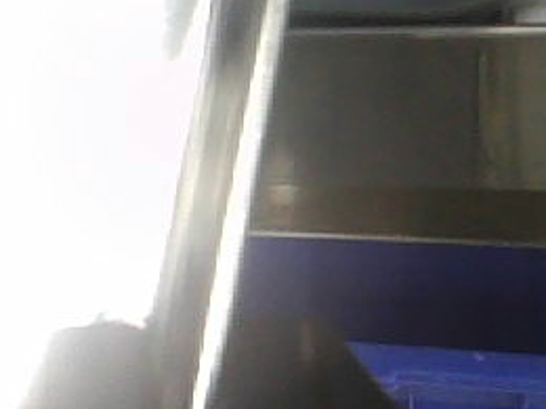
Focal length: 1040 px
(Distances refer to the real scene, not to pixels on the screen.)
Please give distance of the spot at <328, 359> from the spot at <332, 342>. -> roughly 0.4 cm
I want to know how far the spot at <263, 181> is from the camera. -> roughly 23.1 cm
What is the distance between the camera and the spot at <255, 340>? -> roughly 10.2 cm
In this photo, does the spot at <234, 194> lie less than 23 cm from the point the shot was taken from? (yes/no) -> yes
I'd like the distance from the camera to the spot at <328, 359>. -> roughly 9.9 cm
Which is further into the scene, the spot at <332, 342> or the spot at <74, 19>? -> the spot at <74, 19>
